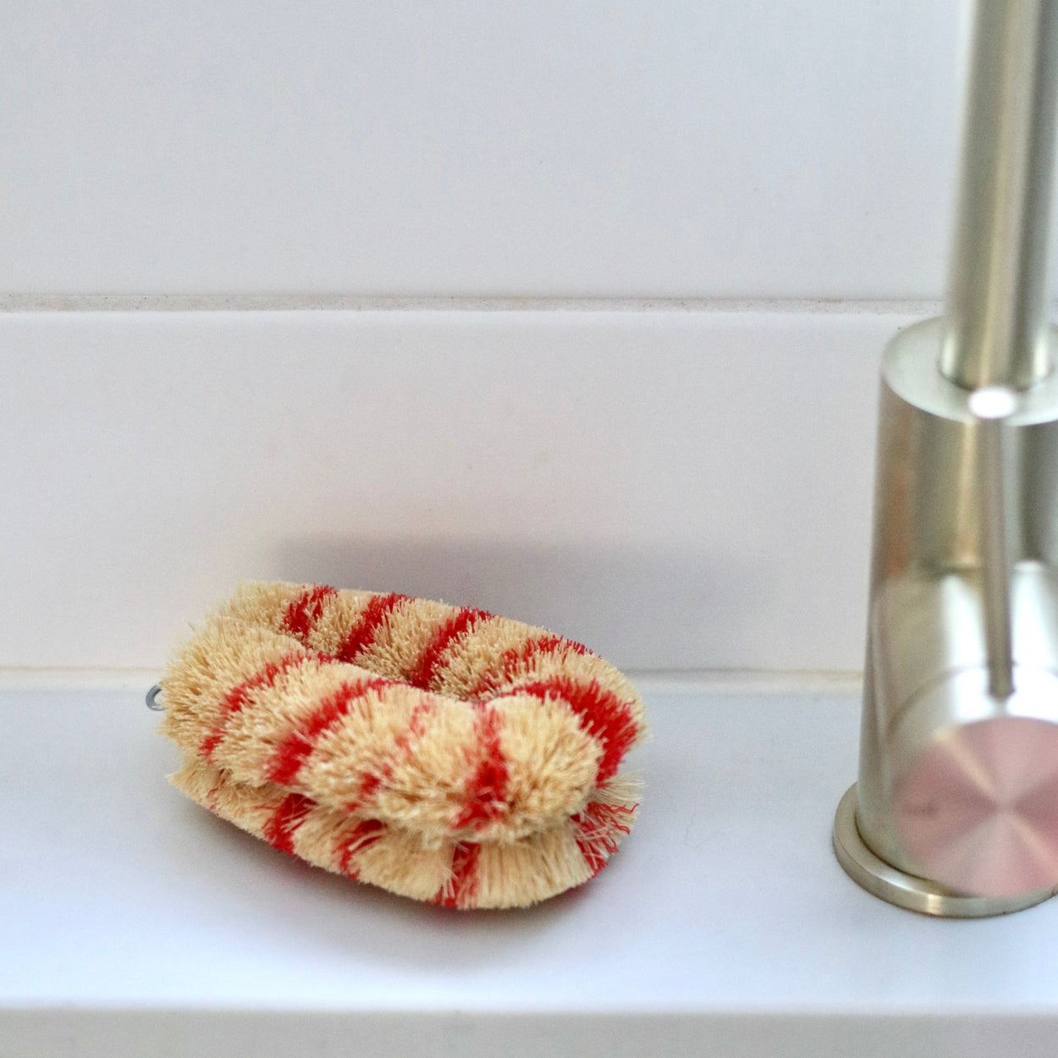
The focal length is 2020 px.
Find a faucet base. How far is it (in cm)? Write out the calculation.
Location: (910, 883)
Opposite edges: (834, 842), (1022, 910)
Size in pixels = sqrt((1022 - 834)**2 + (910 - 842)**2) = 200 px
Physical size ~ 4.3 cm
Depth = focal length * physical size / size in pixels = 2020 * 4.3 / 200 = 43.4 cm
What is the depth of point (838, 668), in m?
0.50
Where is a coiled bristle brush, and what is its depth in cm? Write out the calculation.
Location: (406, 740)
Opposite edges: (161, 685), (635, 799)
Size in pixels = sqrt((635 - 161)**2 + (799 - 685)**2) = 488 px
Physical size ~ 10.3 cm
Depth = focal length * physical size / size in pixels = 2020 * 10.3 / 488 = 42.6 cm
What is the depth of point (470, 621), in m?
0.46
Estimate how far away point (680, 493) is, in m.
0.48
